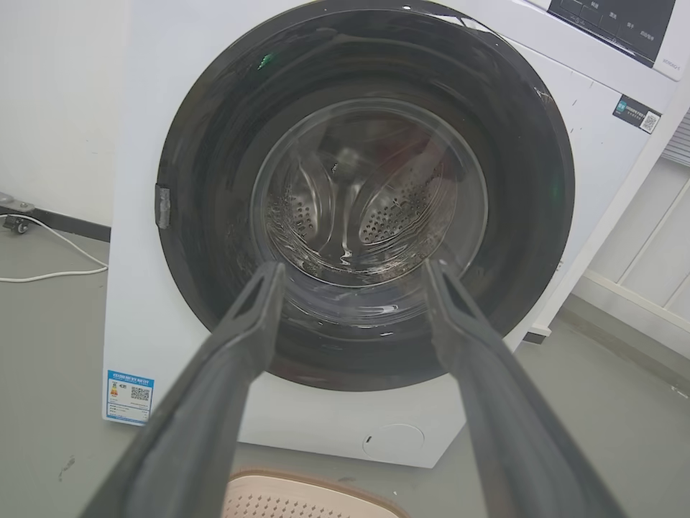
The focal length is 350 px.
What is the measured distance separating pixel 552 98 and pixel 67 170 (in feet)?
3.923

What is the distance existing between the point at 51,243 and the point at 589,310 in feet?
7.235

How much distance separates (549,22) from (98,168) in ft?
3.675

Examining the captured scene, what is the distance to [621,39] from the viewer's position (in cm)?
37.7

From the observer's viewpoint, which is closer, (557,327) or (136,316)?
(136,316)

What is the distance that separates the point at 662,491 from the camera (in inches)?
34.19

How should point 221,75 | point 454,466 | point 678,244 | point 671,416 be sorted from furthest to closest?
1. point 678,244
2. point 671,416
3. point 454,466
4. point 221,75

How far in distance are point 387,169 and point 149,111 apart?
286mm

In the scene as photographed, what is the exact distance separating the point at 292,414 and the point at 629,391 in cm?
133.6

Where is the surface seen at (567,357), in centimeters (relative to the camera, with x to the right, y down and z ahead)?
(86.2, 38.5, 133.8)

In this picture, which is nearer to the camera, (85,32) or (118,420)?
(118,420)

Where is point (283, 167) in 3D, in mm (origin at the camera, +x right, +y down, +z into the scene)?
(-77, -115, 448)

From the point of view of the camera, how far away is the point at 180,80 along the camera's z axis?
0.377 metres

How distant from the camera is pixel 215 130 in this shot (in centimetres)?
38.0

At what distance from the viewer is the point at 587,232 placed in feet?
1.586

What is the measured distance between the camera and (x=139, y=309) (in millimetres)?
507

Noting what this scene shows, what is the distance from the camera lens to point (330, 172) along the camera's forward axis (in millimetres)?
471

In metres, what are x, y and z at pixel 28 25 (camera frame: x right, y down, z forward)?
(-0.770, -0.567, 0.832)

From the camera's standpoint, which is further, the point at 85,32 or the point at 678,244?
the point at 678,244

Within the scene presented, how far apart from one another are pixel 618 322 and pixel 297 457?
1.745 m

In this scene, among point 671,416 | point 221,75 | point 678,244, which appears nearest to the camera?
point 221,75

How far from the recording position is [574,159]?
0.434 meters

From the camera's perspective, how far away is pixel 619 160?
0.437 meters
